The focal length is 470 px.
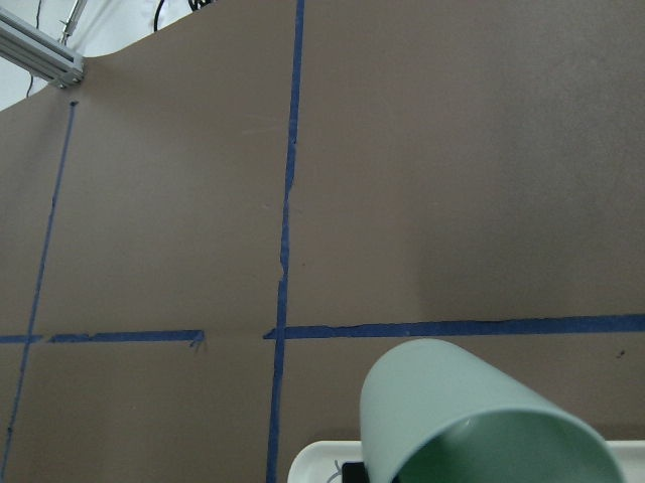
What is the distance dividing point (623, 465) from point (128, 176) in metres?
0.545

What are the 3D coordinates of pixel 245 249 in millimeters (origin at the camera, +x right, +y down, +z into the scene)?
(-74, 9, 438)

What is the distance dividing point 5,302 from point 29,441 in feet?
0.679

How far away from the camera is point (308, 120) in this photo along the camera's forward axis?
1.436 ft

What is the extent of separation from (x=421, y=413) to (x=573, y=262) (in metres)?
0.189

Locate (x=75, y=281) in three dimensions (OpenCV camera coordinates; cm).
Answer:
(-30.3, 5.0, 56.8)

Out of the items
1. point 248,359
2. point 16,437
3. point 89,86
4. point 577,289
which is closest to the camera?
point 577,289

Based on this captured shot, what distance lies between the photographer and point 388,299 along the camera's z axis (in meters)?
0.351

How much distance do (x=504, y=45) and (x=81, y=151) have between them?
549mm

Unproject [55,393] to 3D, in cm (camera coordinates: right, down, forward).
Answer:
(-30.6, 17.6, 53.1)

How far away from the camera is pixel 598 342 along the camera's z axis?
0.276 m

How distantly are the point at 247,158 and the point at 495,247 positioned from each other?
0.258 m

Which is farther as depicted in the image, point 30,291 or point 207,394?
point 30,291

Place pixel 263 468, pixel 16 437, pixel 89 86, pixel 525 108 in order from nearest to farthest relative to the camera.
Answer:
pixel 525 108 < pixel 263 468 < pixel 16 437 < pixel 89 86

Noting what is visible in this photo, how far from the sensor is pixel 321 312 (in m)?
0.378

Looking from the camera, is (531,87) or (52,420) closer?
(531,87)

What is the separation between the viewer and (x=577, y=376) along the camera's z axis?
277 millimetres

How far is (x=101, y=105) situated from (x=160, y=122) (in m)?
0.146

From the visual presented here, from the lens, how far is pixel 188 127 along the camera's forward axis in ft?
1.735

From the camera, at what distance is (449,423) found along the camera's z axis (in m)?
0.147

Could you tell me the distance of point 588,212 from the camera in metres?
0.296

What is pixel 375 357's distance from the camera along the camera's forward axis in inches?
13.58

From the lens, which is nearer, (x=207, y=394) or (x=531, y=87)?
(x=531, y=87)
